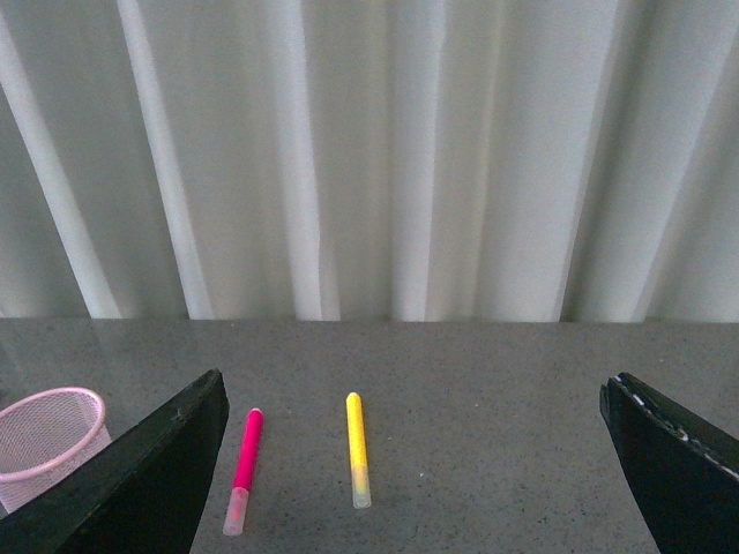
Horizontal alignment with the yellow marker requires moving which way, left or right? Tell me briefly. Going by the photo, left.
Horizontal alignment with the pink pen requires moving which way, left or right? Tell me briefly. Going by the photo, left.
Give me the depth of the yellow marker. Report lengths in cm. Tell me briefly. 43.2 centimeters, roughly.
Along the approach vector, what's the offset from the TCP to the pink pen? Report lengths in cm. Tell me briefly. Still 21.0 centimeters.
